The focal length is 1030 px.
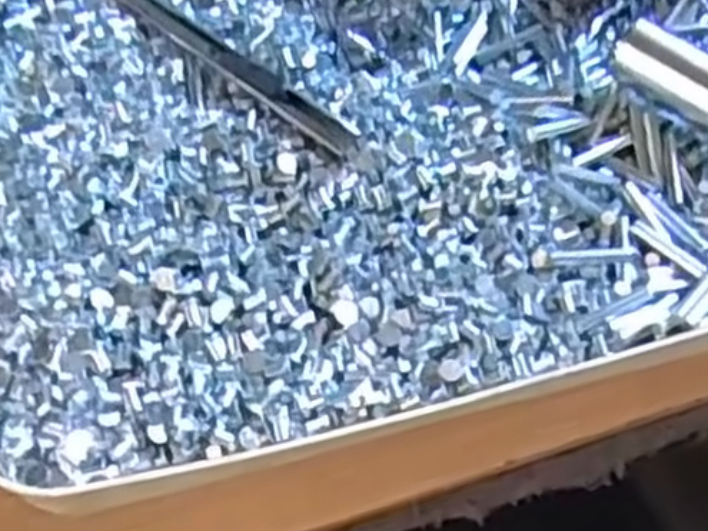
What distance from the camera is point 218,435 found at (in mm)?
292

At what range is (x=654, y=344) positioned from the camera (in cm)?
32.3

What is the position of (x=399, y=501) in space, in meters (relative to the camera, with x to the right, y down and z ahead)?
(0.015, 0.076, 0.334)

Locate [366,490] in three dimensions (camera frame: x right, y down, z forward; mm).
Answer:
(4, 71, 329)

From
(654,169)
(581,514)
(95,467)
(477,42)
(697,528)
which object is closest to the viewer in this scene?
(95,467)

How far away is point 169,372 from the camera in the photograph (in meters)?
0.30

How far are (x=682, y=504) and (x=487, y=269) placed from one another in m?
0.43

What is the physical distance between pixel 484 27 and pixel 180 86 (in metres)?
0.12

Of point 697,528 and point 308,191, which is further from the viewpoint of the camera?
point 697,528

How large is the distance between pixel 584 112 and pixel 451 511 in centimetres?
14.8

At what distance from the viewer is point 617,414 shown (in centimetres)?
35.5

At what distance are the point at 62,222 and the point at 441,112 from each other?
0.14 metres

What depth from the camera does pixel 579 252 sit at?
336mm

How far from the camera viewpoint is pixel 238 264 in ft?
1.06

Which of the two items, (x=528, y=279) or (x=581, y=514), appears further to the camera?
(x=581, y=514)

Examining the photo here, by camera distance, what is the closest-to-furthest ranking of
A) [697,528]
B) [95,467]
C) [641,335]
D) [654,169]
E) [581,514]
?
[95,467]
[641,335]
[654,169]
[581,514]
[697,528]

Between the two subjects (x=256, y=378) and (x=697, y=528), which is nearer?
(x=256, y=378)

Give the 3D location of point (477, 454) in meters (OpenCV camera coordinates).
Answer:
(0.040, 0.062, 0.336)

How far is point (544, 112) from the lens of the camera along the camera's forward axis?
365 millimetres

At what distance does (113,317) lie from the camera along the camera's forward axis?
306 millimetres

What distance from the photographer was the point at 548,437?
1.136 ft

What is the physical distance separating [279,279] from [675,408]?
150 millimetres

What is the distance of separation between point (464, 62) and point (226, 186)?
0.11 meters
